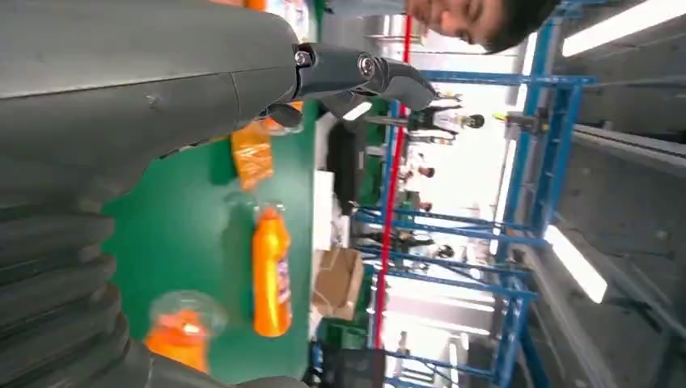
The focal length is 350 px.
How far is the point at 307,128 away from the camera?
895 mm
